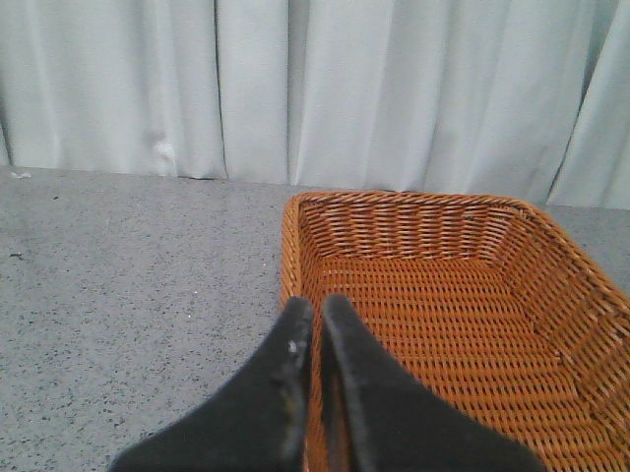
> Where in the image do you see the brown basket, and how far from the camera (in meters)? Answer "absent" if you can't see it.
(413, 200), 0.468 meters
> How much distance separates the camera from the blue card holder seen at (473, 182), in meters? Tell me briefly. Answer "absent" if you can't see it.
absent
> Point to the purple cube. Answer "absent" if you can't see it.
absent
